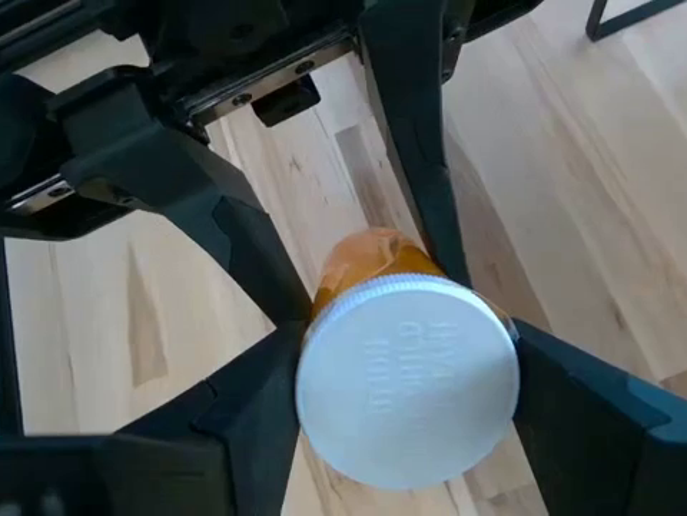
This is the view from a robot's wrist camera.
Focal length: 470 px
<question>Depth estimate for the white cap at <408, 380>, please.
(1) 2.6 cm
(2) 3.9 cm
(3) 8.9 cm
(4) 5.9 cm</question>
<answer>3</answer>
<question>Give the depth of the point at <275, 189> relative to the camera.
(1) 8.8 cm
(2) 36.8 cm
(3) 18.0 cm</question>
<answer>2</answer>
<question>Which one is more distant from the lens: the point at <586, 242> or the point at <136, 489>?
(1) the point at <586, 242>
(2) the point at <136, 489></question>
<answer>1</answer>
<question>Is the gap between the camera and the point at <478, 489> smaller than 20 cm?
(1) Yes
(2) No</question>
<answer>2</answer>
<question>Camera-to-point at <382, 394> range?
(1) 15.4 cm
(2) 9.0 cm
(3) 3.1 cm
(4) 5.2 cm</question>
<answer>2</answer>
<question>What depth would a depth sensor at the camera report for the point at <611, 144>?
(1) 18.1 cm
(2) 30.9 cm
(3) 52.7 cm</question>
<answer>2</answer>
